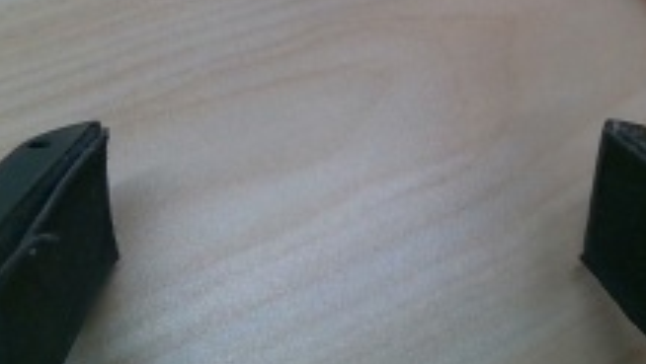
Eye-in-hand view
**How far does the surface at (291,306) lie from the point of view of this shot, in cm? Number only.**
10.4

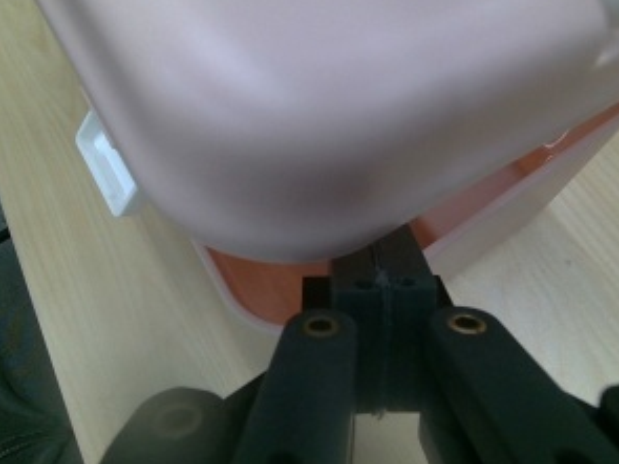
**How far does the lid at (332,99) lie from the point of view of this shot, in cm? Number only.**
6.7

